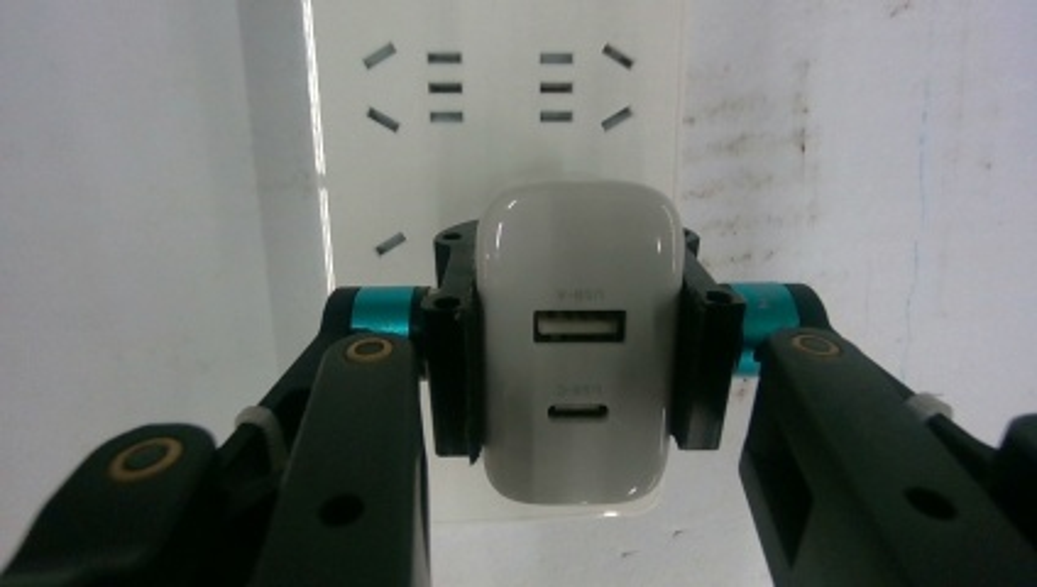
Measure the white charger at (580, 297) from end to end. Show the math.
True span: about 5.8 cm
Edge pixels: (580, 182), (580, 502)
Span in pixels = 502 - 182 = 320 px
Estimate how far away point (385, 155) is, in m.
0.122
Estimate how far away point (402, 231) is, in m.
0.126
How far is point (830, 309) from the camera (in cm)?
17.0
